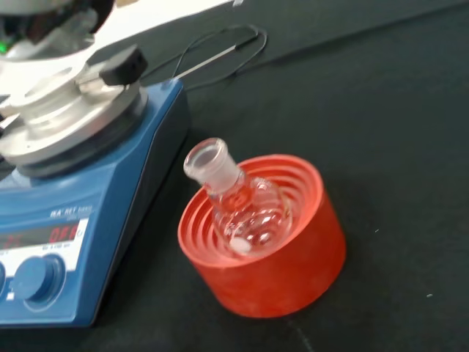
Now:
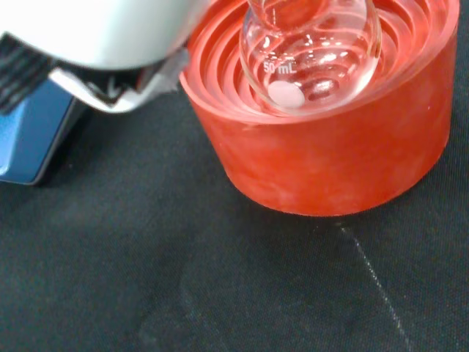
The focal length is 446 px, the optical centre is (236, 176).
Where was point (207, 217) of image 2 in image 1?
[207, 329]
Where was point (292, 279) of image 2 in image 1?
out of view
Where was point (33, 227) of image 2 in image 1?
out of view
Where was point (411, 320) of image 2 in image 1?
out of view
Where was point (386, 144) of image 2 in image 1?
[300, 267]
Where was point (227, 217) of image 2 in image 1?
[220, 327]
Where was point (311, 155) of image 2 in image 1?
[259, 280]
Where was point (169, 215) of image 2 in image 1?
[183, 332]
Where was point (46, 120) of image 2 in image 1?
[95, 280]
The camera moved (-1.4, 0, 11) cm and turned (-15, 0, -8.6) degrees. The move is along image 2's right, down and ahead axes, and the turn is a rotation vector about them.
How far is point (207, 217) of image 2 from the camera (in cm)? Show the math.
In image 1: (207, 329)
Lens distortion: small
Without the rotation = (207, 329) rotated by (15, 0, 8.6) degrees = (196, 201)
Parallax in y = 201 − 217 = -16 px
Pixels from centre = 201 − 176 = 25 px
Depth = (focal length × move down − pixels from centre × move ahead) / parallax = (446 × 0 − 25 × 11) / (-16) = (0 − 275) / (-16) = -275 / (-16) = 17.2 cm
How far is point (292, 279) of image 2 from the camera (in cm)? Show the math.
In image 1: out of view, so can't triangulate
Depth by eye ≈ 14.8 cm
